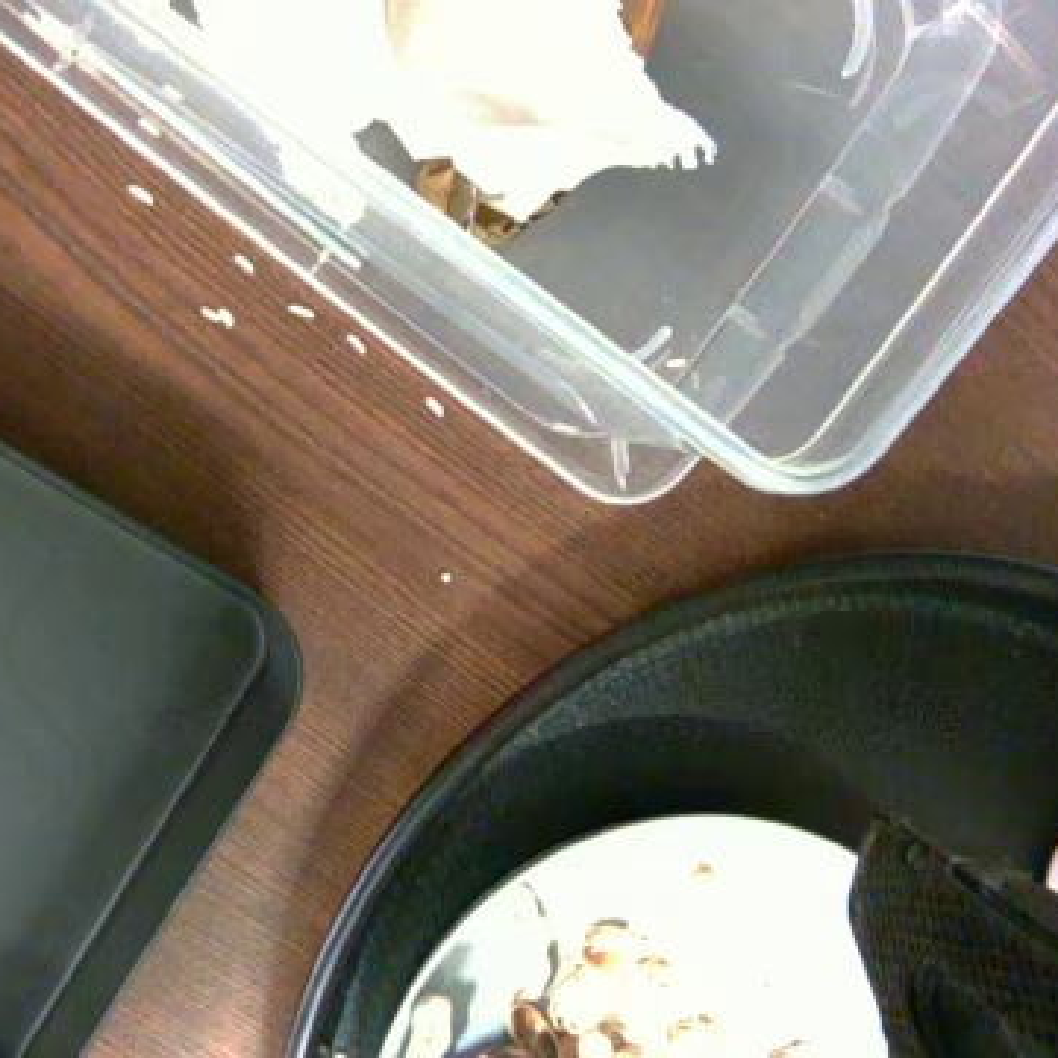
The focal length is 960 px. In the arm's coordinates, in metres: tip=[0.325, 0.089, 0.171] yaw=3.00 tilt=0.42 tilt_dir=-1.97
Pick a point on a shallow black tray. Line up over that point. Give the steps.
Shallow black tray: pixel (956, 692)
Going straight down, the gripper lands at: (321, 613)
Error right in the picture ≈ 0.198 m
Error up in the picture ≈ -0.025 m
Picture right, in the arm's axes = (cos(yaw), sin(yaw)) = (cos(3.00), sin(3.00)) = (-0.990, 0.141)
Picture up, in the arm's axes = (-sin(yaw), cos(yaw)) = (-0.141, -0.990)
Move = error right × picture right + error up × picture up = 0.198 × (-0.990, 0.141) + (-0.025) × (-0.141, -0.990) = (-0.192, 0.053) m
New position = tip + move = (0.325, 0.089) + (-0.192, 0.053) = (0.133, 0.142) m
Distance to move = √((-0.192)² + 0.053²) = 0.199 m
Lined up before the move (within 0.02 m)? 0.199 ≥ 0.02, so no
